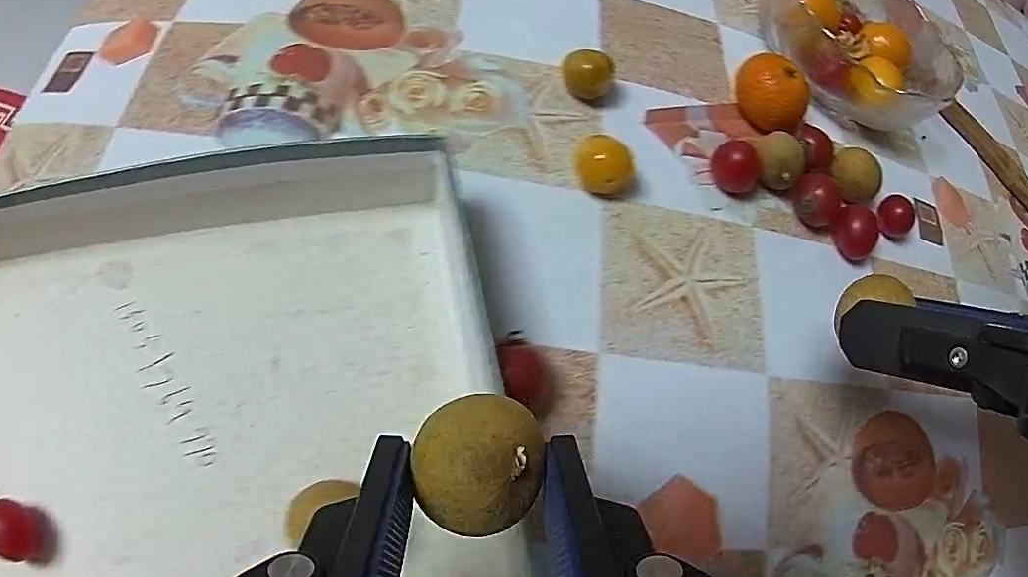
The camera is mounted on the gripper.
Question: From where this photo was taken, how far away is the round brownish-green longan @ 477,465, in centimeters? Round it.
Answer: About 11 centimeters

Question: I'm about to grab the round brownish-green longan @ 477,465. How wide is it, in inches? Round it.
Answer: About 1 inch

